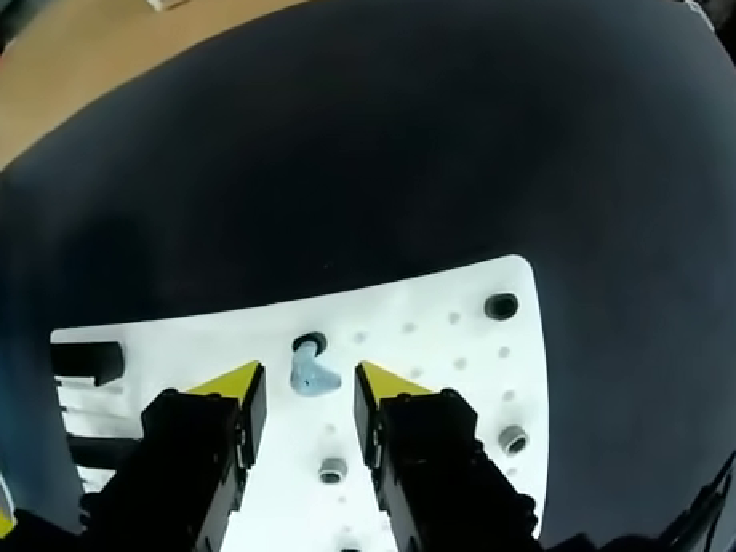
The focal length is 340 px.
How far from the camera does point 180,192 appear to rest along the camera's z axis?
0.166 meters

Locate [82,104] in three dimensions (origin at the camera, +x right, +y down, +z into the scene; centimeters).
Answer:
(-146.9, -87.3, 112.2)

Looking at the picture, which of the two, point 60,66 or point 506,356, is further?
point 60,66

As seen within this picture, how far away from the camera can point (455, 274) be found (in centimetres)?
14.4

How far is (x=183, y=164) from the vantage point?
16.7 centimetres

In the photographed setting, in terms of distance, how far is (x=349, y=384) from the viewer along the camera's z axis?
143 millimetres

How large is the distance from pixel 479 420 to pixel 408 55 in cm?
19.1

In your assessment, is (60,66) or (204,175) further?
(60,66)

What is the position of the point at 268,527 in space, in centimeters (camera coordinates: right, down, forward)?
(-4.7, 13.7, 14.0)

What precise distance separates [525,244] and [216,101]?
189 mm

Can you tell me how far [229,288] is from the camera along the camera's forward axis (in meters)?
0.158

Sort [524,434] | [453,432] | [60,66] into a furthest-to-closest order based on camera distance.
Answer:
[60,66] > [524,434] > [453,432]

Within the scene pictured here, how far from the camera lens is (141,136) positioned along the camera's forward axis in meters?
0.173

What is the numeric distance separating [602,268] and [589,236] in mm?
18

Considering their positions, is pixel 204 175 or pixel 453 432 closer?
pixel 453 432

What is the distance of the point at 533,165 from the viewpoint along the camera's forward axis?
15.0cm

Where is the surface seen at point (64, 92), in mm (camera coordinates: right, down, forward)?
(-1766, -1063, 1163)

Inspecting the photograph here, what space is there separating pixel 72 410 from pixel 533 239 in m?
0.302

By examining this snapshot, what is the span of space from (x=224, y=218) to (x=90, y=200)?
0.395 ft

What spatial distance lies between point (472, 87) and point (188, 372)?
211mm

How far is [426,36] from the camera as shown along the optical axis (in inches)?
6.34

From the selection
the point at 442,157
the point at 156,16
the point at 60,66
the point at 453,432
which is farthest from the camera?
the point at 60,66

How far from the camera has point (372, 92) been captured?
0.161 m
